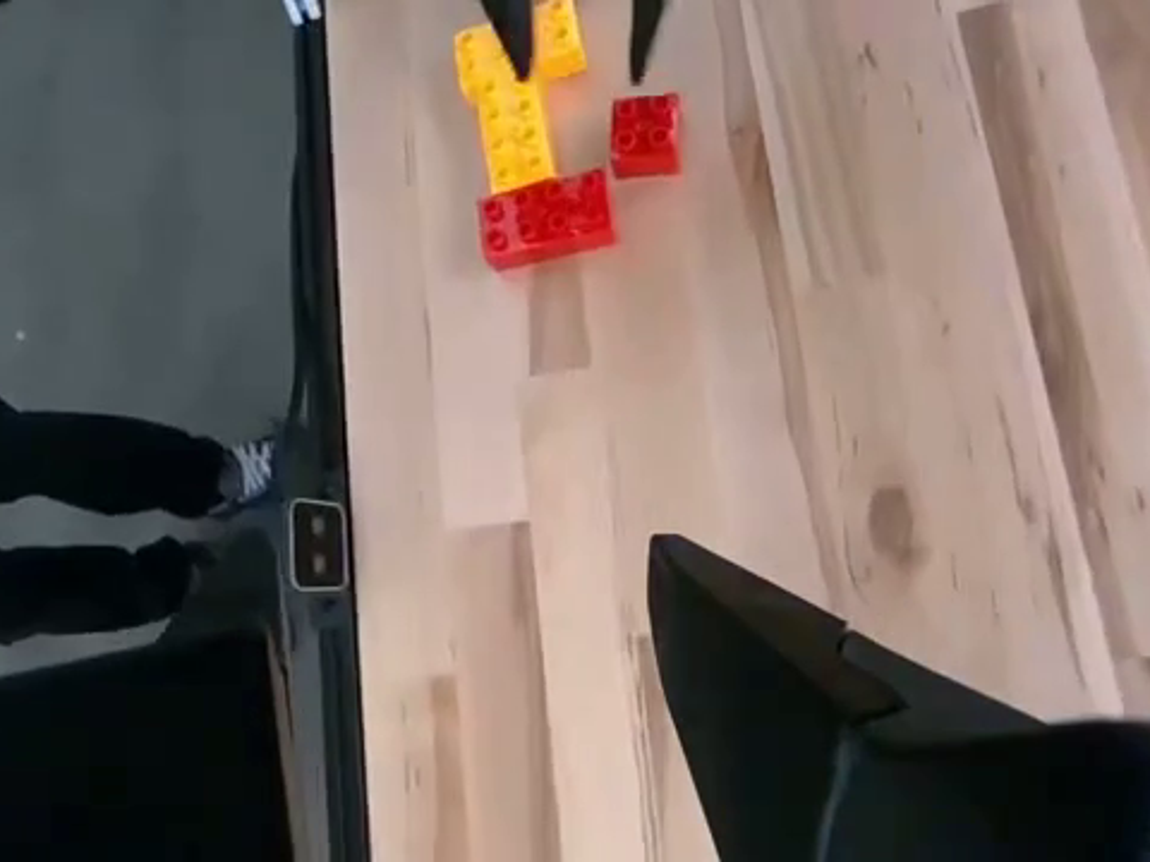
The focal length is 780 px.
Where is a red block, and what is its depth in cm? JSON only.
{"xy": [645, 116], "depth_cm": 36.6}
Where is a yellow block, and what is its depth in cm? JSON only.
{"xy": [511, 116], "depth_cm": 38.8}
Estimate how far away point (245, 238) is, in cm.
153.0
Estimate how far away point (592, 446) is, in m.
0.37
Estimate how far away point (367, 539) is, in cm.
39.9
